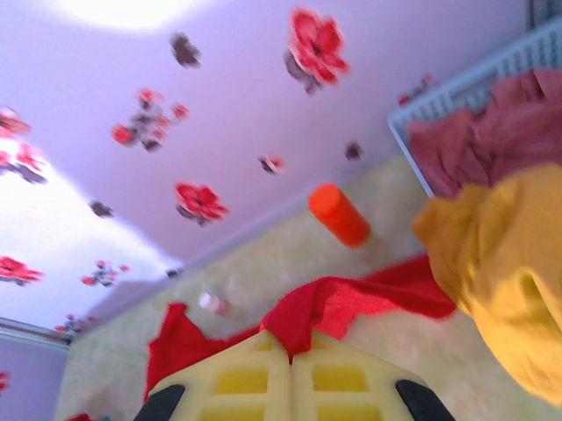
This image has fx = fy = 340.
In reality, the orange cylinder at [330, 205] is 48 mm wide.
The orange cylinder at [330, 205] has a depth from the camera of 464 mm.
